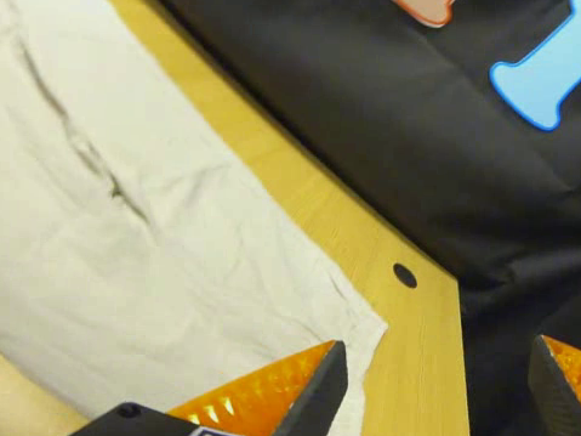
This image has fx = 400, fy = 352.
farther from camera (the surface at (x=209, y=337) vs the surface at (x=311, y=46)) ... the surface at (x=311, y=46)
farther from lens, the surface at (x=161, y=253) or the surface at (x=389, y=67) ... the surface at (x=389, y=67)
far object the surface at (x=484, y=165) vs the surface at (x=271, y=296) ... the surface at (x=484, y=165)
lens-to-surface at (x=454, y=362) distance ... 57.1 centimetres
